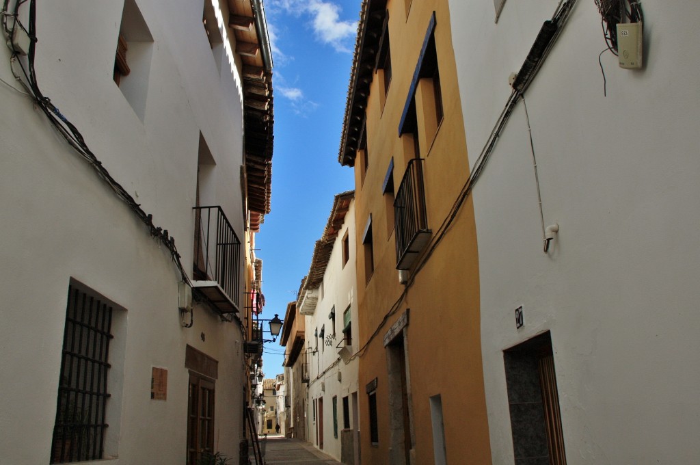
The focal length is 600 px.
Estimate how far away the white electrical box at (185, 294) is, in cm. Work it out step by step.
Edge pixels: (185, 283), (185, 311)
Actual span ~ 29.7 cm
Span in pixels = 311 - 283 = 28 px
Depth = focal length * actual span / span in pixels = 600 * 29.7 / 28 = 636.4 cm
